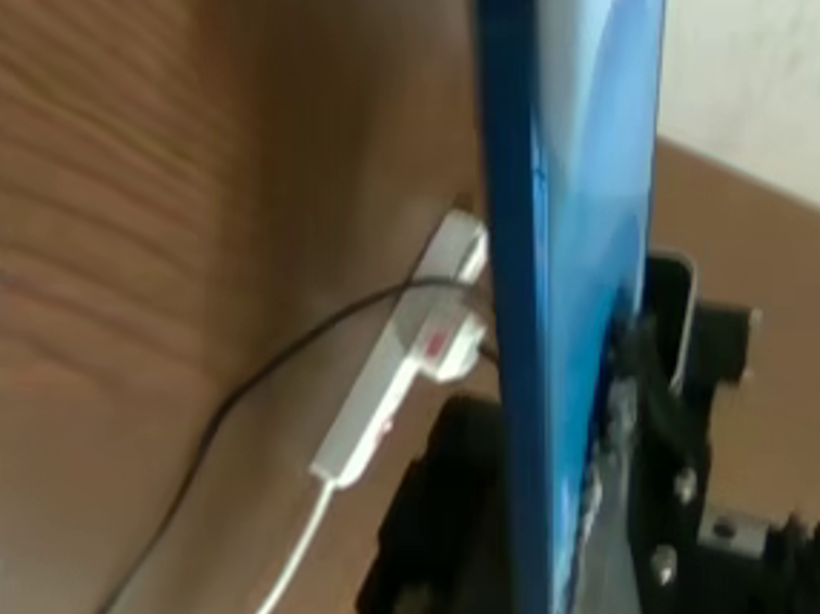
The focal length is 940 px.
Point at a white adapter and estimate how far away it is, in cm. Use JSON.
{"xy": [428, 339], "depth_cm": 61.0}
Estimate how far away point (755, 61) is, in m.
0.72
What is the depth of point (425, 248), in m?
0.64
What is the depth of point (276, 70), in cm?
33.9
